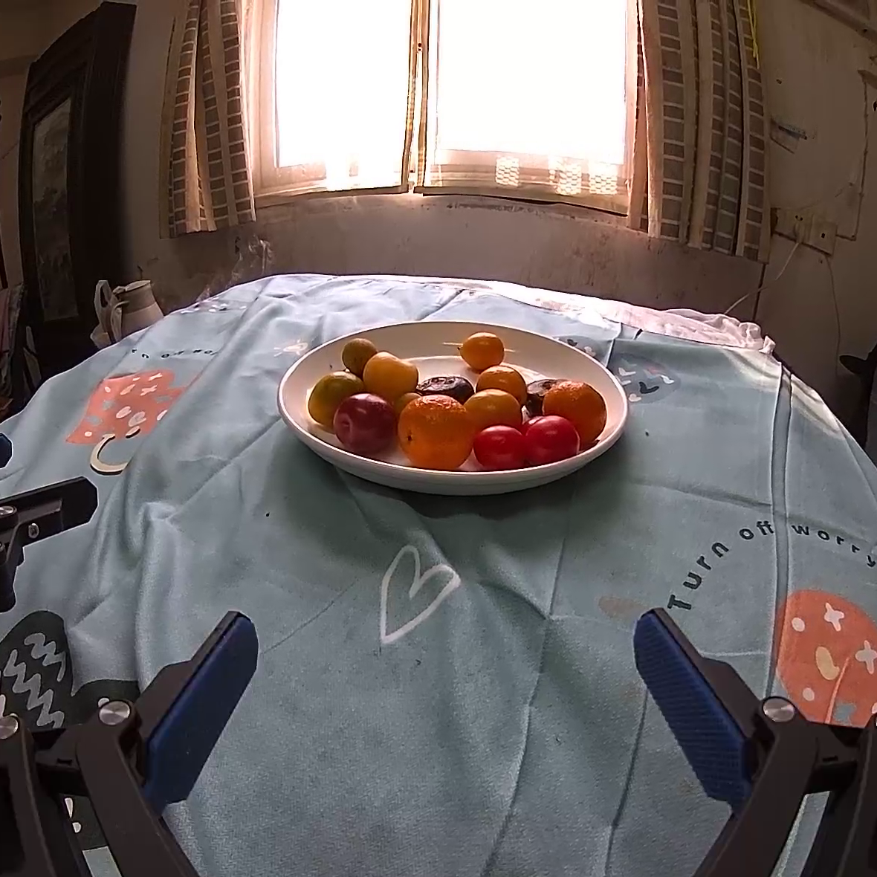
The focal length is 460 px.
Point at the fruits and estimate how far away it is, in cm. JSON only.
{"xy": [454, 405], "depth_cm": 25.6}
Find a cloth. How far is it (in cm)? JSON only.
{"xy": [499, 639], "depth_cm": 18.6}
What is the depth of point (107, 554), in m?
0.211
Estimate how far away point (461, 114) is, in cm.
84.6
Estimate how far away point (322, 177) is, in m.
1.001
